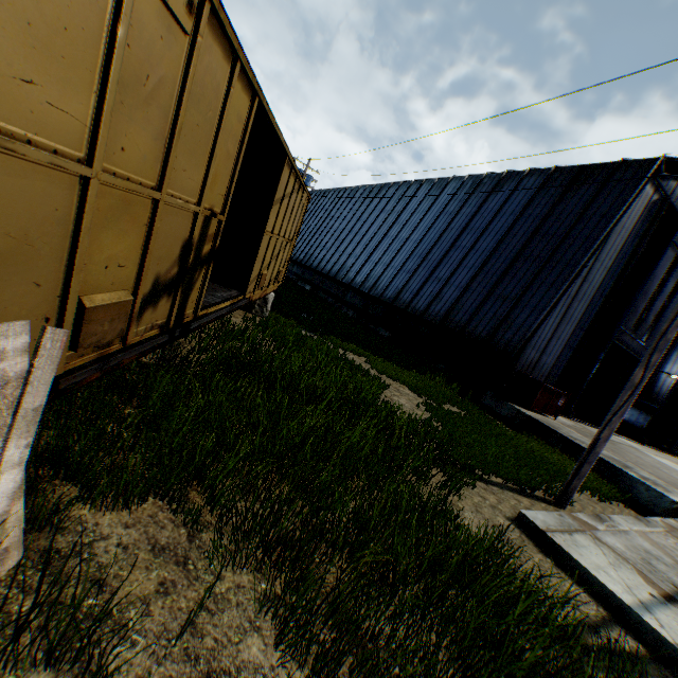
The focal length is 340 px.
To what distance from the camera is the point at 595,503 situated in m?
7.70

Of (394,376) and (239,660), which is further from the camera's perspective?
(394,376)

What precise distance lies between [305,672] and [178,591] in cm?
88

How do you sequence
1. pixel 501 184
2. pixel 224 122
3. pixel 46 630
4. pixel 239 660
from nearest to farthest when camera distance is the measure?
pixel 46 630
pixel 239 660
pixel 224 122
pixel 501 184

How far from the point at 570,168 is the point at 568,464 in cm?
1418

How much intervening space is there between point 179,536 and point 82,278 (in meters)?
1.98

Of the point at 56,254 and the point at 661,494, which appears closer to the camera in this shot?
the point at 56,254

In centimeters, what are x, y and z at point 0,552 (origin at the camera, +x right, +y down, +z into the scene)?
(-172, 109, 173)

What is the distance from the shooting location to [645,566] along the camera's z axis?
511cm

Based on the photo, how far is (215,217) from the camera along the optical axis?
14.4 ft

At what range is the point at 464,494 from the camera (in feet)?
16.9

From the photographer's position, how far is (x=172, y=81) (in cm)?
271

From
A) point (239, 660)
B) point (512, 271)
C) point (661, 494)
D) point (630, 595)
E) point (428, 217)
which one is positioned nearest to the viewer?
point (239, 660)

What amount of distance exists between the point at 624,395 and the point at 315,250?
100ft

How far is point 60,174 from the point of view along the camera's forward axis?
203cm

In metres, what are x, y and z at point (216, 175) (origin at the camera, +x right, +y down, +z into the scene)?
(-1.48, -1.98, 4.10)

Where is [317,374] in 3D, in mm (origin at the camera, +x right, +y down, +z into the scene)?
(-409, 668, 6379)

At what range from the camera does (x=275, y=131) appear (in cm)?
557

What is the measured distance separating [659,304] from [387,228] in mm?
16652

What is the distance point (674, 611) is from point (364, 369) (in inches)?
283

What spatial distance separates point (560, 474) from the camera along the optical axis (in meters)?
8.27

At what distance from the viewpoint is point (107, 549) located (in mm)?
2129

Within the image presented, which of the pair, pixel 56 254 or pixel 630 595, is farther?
pixel 630 595
